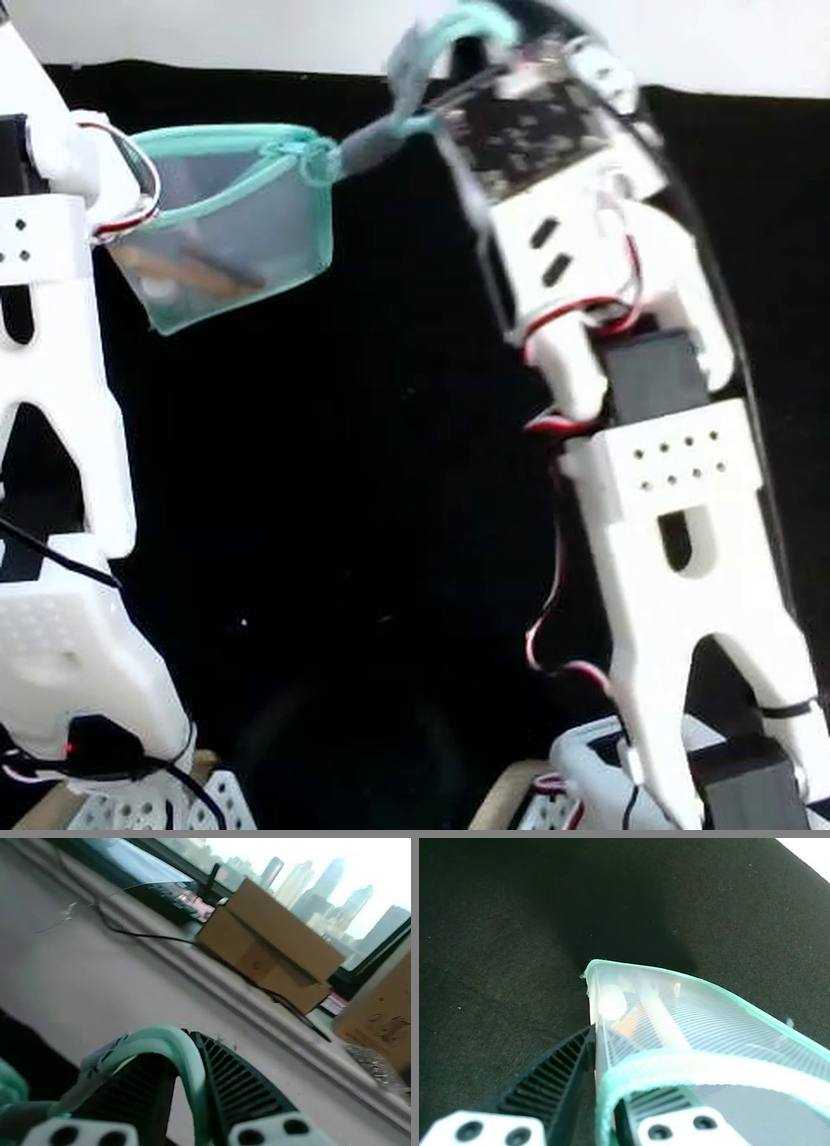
- Determine whether the point at (781, 887) is positioned at a distance of less than 100 mm from the camera.
- no
- Please give distance of the point at (660, 953) from the point at (698, 849). (in mm) Tell me briefly.
- Going straight from the point at (660, 953) to the point at (698, 849) covers 83 mm.
- Depth of the point at (473, 996) from the viewer, in mm? Tell me briefly.
- The range from the camera to the point at (473, 996) is 221 mm.
- In this picture, how far from the camera is the point at (660, 953), in mm? Tell me briefly.
- Seen from the camera, the point at (660, 953) lies at a depth of 235 mm.
